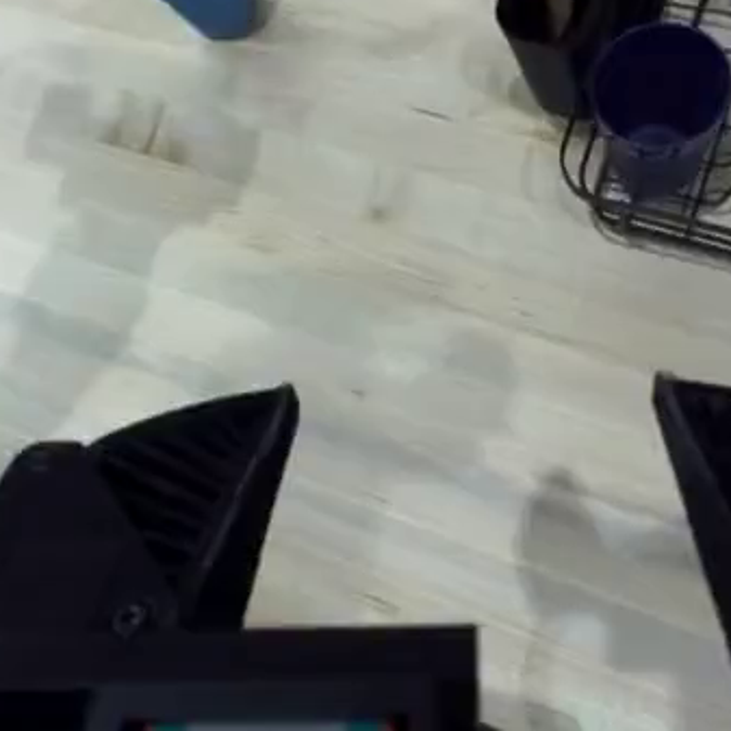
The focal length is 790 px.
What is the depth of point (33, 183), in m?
0.634
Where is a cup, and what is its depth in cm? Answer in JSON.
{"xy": [660, 79], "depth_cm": 48.1}
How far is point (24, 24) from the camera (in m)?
0.667
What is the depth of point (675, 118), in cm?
51.6
